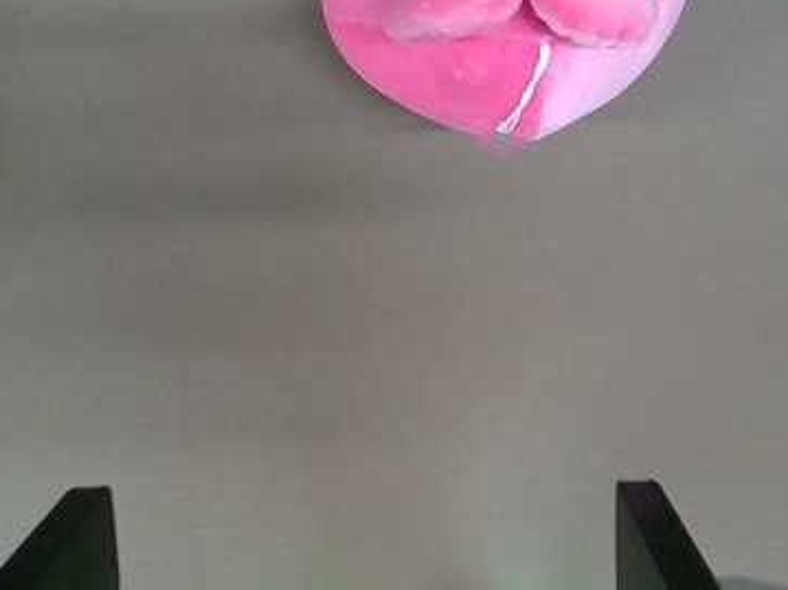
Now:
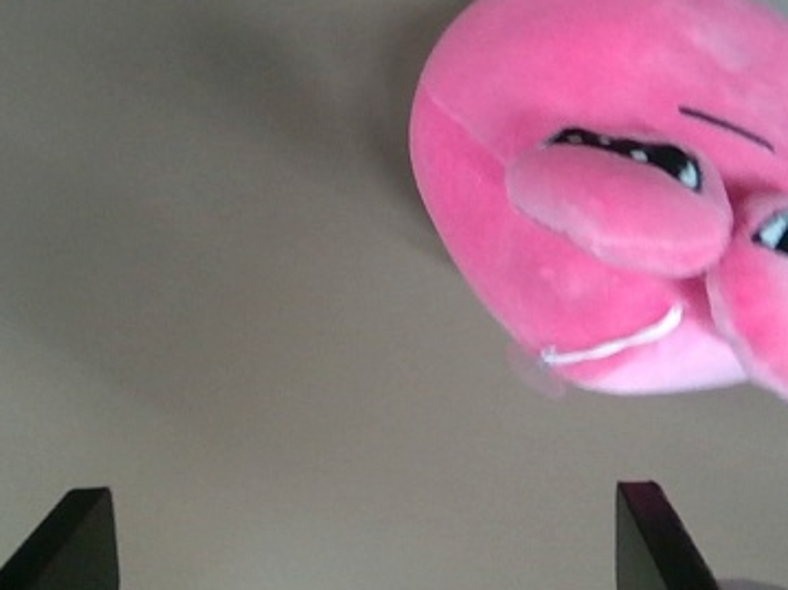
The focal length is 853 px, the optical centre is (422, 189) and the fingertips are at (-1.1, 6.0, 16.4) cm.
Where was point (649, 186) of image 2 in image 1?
out of view
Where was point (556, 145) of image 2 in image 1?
out of view
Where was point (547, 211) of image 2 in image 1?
[407, 28]
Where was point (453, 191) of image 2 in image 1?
[380, 66]
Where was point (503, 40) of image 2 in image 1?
out of view
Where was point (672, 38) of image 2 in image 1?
out of view
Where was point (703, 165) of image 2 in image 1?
out of view
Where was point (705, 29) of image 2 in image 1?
out of view
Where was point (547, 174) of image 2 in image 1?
[395, 7]
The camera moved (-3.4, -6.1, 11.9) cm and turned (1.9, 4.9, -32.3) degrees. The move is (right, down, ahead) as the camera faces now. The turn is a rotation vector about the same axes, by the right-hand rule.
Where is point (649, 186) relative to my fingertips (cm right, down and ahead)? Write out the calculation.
Same point in image 1: out of view, so can't triangulate
Estimated depth ≈ 22.0 cm
Right of the camera = (x − centre x) × depth / focal length = (649 − 422) × 22.0 / 853 = 5.9 cm
Down from the camera = (y − centre y) × depth / focal length = (186 − 189) × 22.0 / 853 = -0.1 cm
Offset = (right, down, depth) − fingertips = (5.9, -0.1, 22.0) − (-1.1, 6.0, 16.4) = (7.0, -6.1, 5.6) cm
Is that point where the fingertips would close? no
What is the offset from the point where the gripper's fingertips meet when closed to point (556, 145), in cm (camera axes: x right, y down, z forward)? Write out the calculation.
Same point in image 1: out of view, so can't triangulate
Estimated depth ≈ 24.1 cm
Right of the camera = (x − centre x) × depth / focal length = (556 − 422) × 24.1 / 853 = 3.8 cm
Down from the camera = (y − centre y) × depth / focal length = (145 − 189) × 24.1 / 853 = -1.2 cm
Offset = (right, down, depth) − fingertips = (3.8, -1.2, 24.1) − (-1.1, 6.0, 16.4) = (4.9, -7.2, 7.7) cm
Is that point where the fingertips would close? no
